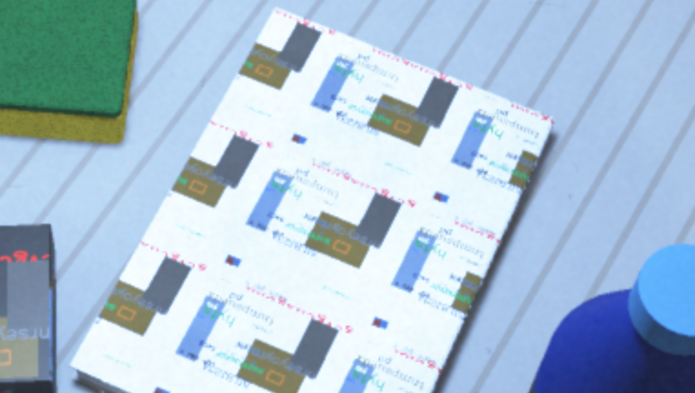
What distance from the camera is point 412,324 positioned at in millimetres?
687

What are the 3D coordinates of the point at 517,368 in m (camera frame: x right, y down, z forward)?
(0.070, 0.071, 0.695)

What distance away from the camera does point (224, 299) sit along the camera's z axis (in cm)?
68.6

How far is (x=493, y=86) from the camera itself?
2.513ft

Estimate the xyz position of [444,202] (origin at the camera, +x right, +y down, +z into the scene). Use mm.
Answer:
(41, 3, 717)

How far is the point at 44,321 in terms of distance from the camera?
661 millimetres

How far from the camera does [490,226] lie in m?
0.71

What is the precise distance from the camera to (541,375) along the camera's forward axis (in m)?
0.55

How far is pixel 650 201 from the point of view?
74.1cm

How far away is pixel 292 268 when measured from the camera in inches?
27.40

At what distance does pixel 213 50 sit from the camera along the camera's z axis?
76.5 centimetres
